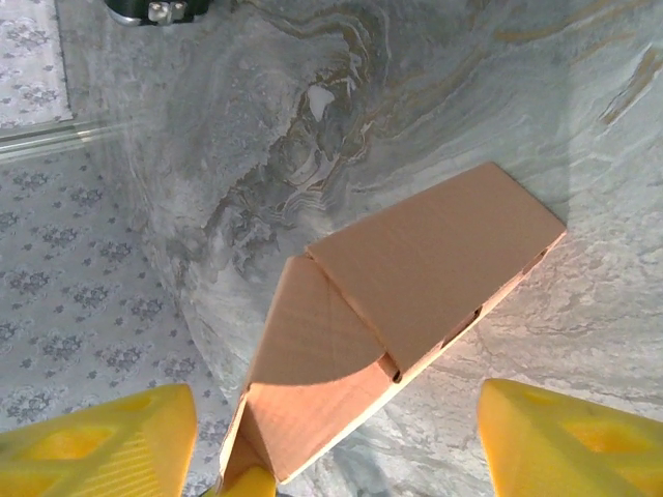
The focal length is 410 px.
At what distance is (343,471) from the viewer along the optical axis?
40.2 centimetres

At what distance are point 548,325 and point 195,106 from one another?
0.31 meters

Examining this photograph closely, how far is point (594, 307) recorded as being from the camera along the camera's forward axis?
0.16 meters

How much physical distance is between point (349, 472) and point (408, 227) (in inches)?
13.76

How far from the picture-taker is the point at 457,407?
0.785 ft

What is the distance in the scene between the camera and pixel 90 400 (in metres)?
0.61

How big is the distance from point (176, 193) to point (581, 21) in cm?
41.1

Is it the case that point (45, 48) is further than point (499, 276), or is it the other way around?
point (45, 48)

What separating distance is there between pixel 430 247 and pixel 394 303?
26 mm

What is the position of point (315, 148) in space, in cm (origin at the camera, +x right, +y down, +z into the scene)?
(-1.1, -6.1, 24.6)

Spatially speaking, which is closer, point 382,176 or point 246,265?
point 382,176

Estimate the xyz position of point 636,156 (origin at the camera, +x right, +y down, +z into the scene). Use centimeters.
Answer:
(9.8, -3.0, 13.0)

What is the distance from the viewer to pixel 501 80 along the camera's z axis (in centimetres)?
15.1

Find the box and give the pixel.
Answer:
[414,269]

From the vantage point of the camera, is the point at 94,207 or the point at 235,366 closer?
the point at 235,366

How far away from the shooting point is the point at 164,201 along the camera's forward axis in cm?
49.4

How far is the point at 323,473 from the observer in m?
0.44

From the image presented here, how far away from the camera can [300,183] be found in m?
0.27
